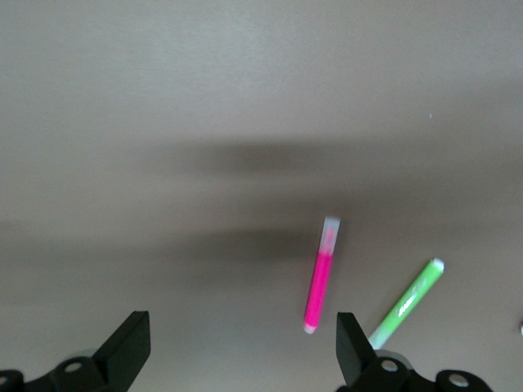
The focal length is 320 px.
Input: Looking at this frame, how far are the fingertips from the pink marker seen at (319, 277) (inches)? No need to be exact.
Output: 7in
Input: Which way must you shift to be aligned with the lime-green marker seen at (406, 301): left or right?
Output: right
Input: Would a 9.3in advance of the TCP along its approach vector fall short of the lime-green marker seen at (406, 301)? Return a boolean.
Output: false
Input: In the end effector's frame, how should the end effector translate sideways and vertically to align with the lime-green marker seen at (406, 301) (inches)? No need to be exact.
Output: 7in to the right, then 3in down
